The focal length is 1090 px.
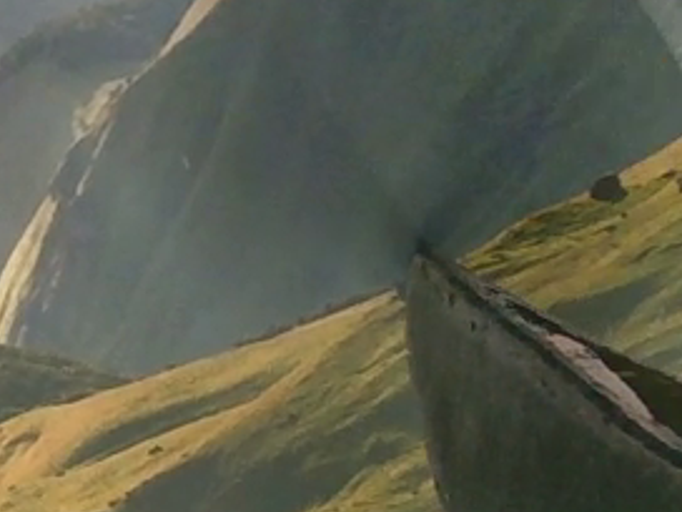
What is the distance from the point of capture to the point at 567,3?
5.23 inches

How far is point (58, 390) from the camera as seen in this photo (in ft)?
0.616

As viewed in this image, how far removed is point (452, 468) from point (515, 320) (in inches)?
0.95

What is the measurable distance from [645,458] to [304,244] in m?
0.075

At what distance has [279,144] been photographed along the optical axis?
151 mm

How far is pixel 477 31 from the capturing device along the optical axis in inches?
5.38

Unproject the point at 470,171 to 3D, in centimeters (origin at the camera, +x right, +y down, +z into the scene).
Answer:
(1.6, -1.1, 14.8)

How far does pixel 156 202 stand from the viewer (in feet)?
0.527

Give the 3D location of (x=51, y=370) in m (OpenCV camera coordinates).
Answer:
(-0.050, 0.020, 0.185)

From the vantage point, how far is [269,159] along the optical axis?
15.3 centimetres

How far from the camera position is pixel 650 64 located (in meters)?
0.136

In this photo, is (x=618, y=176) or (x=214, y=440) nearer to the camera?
(x=618, y=176)

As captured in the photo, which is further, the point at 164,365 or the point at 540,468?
the point at 164,365

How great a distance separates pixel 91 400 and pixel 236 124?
6.4cm

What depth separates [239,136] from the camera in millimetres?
151

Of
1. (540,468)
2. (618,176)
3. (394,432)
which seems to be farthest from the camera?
(394,432)

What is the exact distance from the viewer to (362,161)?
0.492 ft

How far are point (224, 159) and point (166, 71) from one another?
1.5 centimetres

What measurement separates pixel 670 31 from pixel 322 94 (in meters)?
0.042

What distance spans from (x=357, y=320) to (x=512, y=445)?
0.050 m

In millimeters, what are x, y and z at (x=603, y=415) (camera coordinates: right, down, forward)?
(21, 13, 100)

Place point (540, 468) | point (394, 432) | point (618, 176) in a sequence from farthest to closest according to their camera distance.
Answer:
point (394, 432) → point (618, 176) → point (540, 468)
